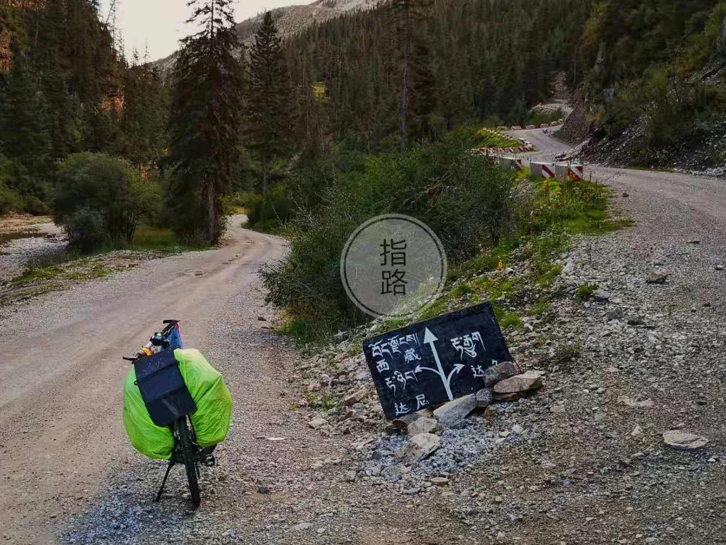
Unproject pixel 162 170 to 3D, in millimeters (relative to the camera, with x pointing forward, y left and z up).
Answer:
(51297, 16615, 8394)

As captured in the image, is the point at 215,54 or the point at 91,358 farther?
the point at 215,54

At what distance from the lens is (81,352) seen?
11.8 meters

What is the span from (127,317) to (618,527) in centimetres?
1316

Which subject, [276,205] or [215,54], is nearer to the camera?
[215,54]

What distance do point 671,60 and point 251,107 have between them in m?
36.9

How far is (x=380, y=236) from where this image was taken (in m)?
13.3

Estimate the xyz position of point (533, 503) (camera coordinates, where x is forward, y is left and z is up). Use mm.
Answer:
(5031, -1375, -1867)

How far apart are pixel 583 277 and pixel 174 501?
7.10 meters

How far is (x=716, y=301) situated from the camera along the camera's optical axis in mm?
8504

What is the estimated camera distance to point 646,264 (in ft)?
34.4

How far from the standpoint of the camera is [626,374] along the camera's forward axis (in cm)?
681

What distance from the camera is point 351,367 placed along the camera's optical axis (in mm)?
9937

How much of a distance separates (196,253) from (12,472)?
84.9 feet

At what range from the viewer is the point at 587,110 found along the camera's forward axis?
48.2 meters

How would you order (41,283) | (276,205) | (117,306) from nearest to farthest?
(117,306)
(41,283)
(276,205)

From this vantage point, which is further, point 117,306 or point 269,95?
point 269,95

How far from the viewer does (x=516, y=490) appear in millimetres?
5288

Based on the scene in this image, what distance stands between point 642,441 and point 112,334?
11.1 m

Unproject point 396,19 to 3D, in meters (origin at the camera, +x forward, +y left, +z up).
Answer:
(38.12, -2.06, 15.44)

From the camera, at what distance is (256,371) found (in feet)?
34.9

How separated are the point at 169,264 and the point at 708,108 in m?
23.4

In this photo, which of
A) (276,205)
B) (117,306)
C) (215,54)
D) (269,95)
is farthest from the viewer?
(269,95)
